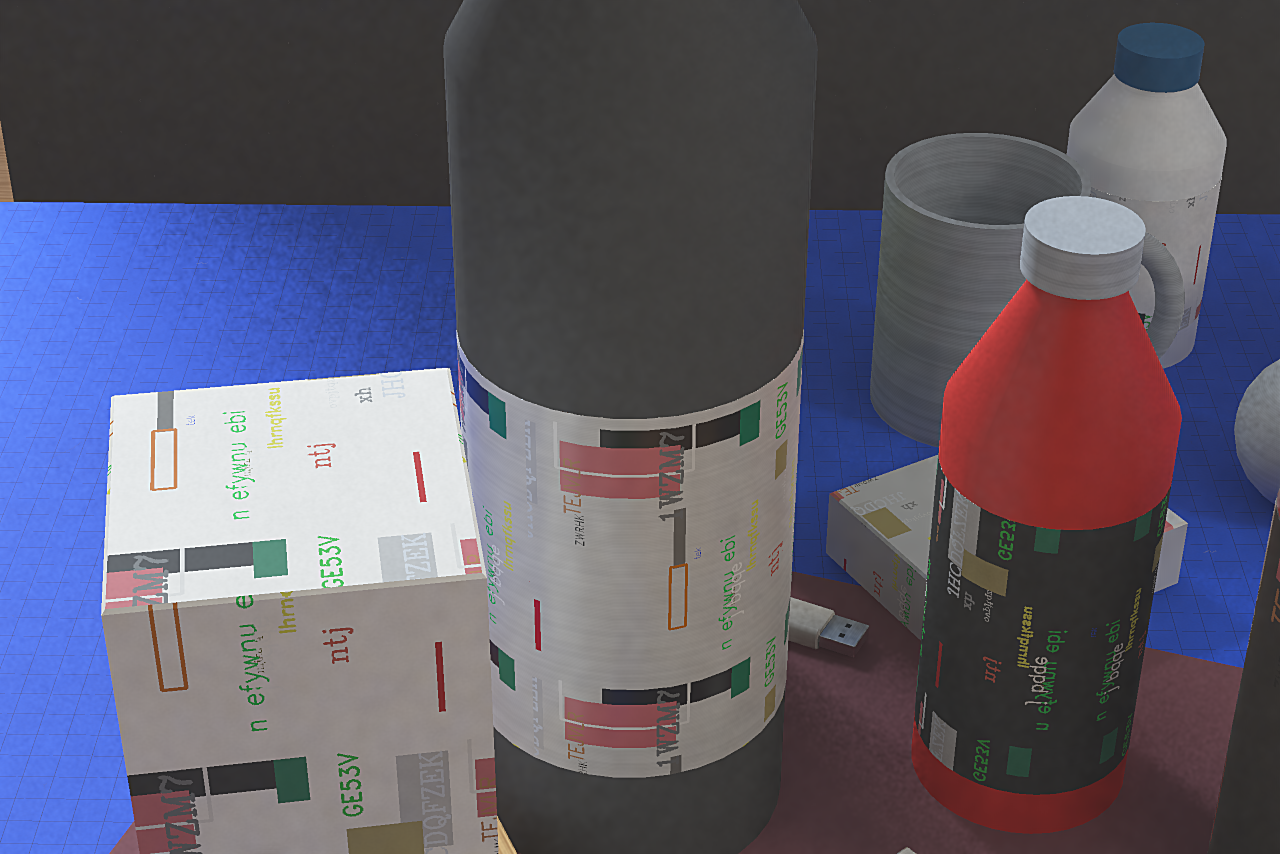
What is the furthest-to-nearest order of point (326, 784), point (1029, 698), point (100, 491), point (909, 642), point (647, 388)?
point (100, 491) → point (909, 642) → point (1029, 698) → point (647, 388) → point (326, 784)

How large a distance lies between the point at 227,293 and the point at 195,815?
0.469 metres

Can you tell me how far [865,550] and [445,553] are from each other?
31.6 cm

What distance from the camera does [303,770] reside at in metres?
0.460

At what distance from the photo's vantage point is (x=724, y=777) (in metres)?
0.629

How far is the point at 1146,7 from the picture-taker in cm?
108.0

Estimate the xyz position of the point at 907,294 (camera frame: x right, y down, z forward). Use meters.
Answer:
(0.092, -0.046, 0.798)

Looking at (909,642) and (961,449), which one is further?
(909,642)

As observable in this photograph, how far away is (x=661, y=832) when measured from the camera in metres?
0.631

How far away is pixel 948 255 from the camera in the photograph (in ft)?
2.553

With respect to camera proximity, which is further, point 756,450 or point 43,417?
point 43,417

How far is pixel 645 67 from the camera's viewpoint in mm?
509

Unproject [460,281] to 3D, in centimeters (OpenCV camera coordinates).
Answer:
(-4.4, -3.6, 56.7)

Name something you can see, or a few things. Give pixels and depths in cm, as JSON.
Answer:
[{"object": "bottle", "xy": [1046, 535], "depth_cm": 60.0}]

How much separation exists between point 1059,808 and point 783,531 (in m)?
0.124

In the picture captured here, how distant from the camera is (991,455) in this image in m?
0.595

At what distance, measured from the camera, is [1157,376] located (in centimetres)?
59.8

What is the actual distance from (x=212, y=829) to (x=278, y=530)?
0.209ft
